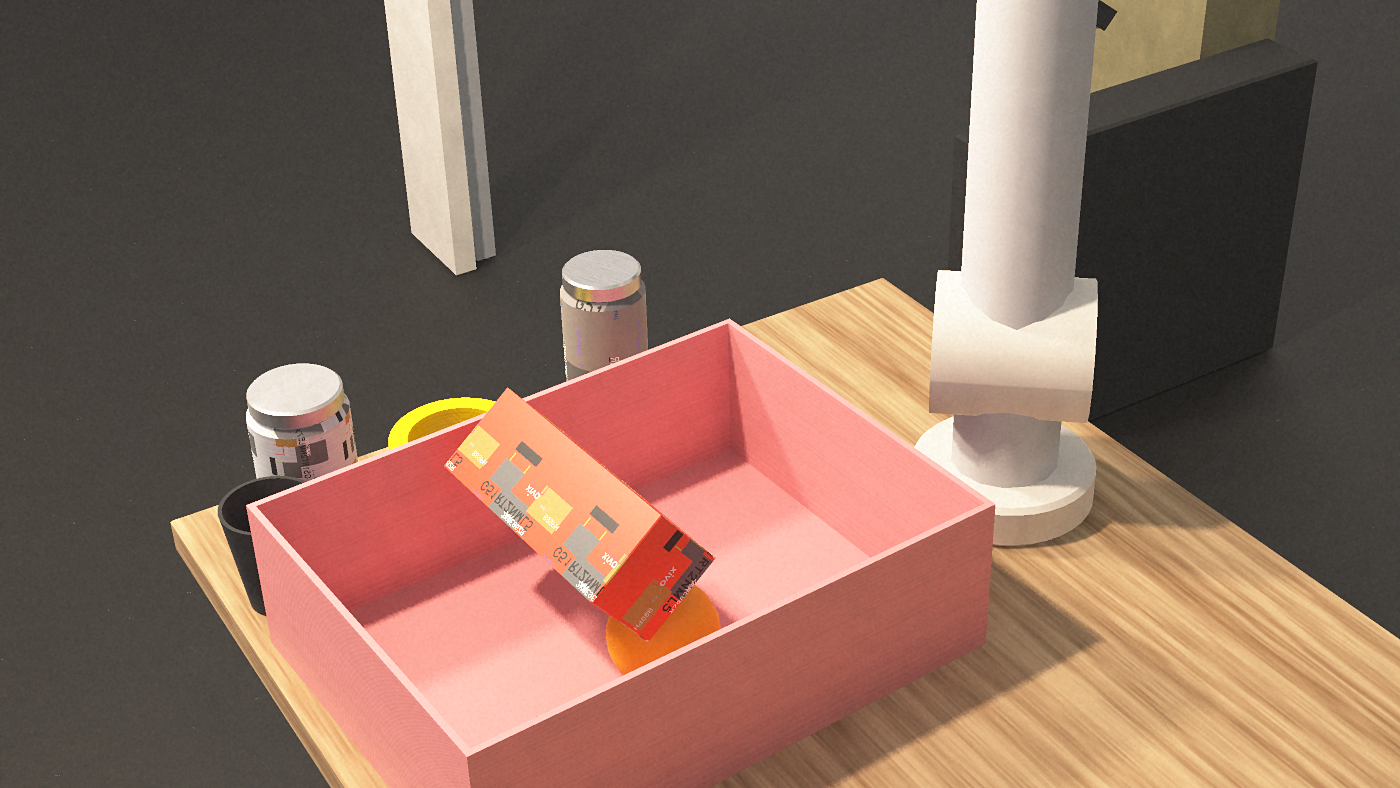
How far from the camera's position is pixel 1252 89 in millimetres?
2604

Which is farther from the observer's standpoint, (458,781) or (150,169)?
(150,169)

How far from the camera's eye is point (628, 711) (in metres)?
1.180

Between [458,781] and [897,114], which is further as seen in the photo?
[897,114]

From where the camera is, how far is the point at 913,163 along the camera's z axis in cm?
343.2

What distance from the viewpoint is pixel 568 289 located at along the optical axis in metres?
1.538

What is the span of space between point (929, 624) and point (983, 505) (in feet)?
0.292

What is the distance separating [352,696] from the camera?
126.6 cm

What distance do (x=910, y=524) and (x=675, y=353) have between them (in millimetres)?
229

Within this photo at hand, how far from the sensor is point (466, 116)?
3034mm

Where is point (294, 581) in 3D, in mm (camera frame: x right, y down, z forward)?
(-264, 122, 1288)

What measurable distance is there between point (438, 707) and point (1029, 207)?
52.5 cm

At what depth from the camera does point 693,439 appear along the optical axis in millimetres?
1540

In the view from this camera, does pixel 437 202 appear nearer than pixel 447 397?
No

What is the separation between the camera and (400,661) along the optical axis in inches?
53.71

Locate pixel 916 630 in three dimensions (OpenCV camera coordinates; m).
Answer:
(0.144, 0.158, 1.315)

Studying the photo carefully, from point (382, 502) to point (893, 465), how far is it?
359 millimetres

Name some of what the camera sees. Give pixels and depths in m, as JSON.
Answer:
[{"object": "box", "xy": [579, 515], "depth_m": 1.269}]
